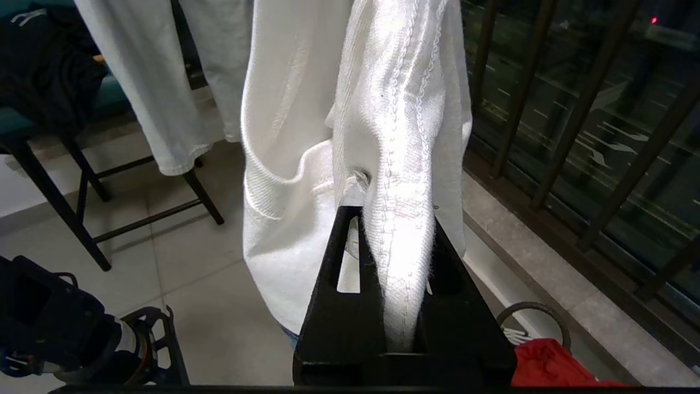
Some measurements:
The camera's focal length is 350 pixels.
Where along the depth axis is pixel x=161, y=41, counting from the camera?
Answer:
725 millimeters
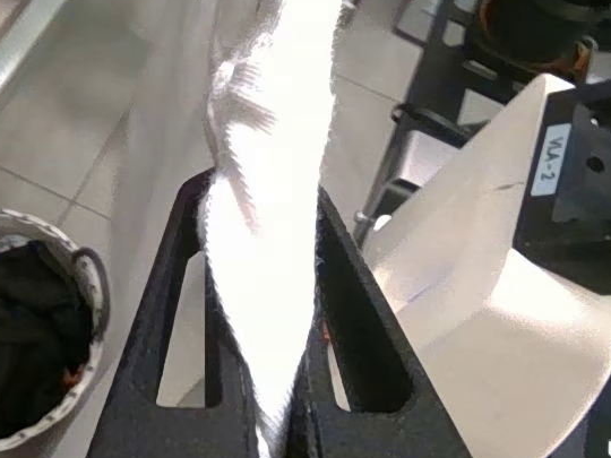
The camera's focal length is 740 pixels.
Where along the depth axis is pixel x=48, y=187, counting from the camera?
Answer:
1456 millimeters
